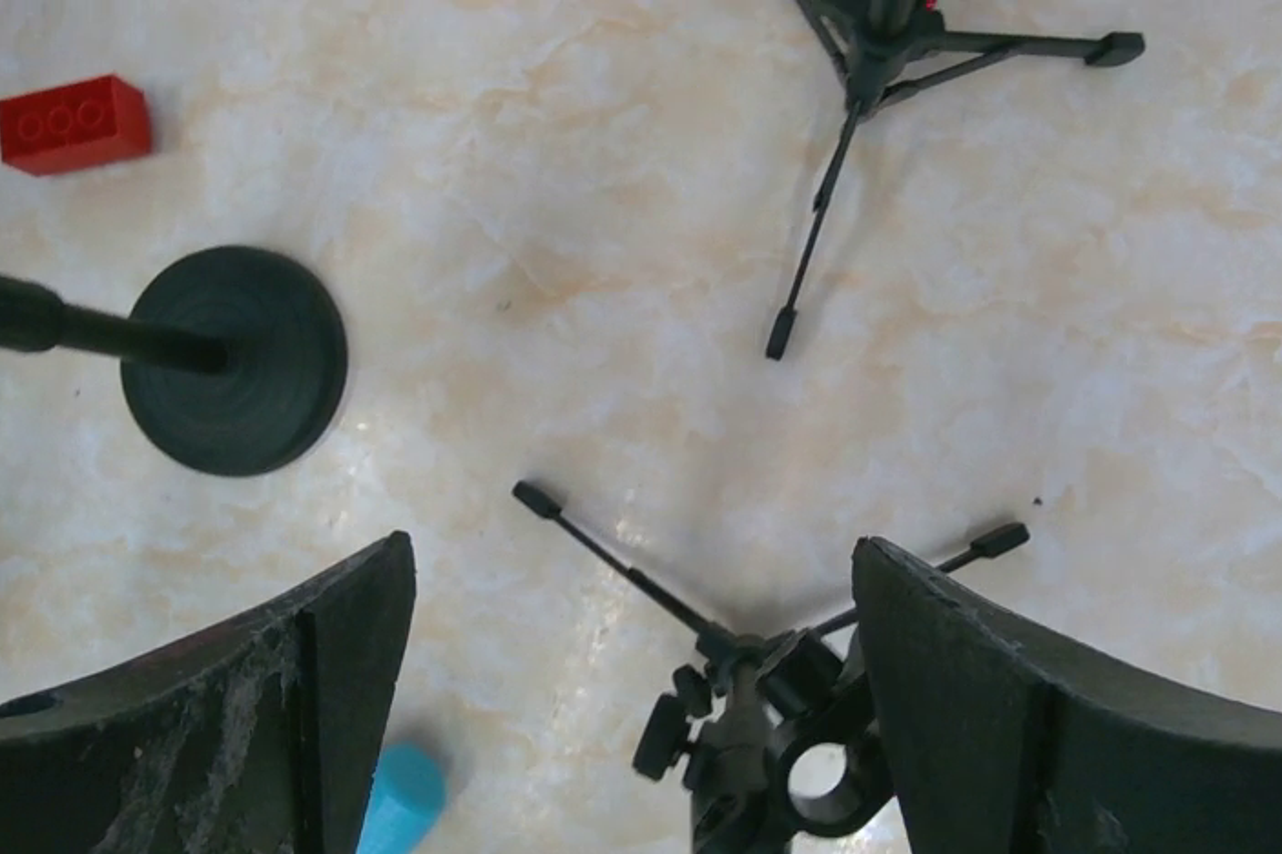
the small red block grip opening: 1.5 inches
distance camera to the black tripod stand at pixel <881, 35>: 10.8 inches
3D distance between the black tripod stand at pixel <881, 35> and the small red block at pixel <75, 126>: 14.6 inches
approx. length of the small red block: 2.8 inches
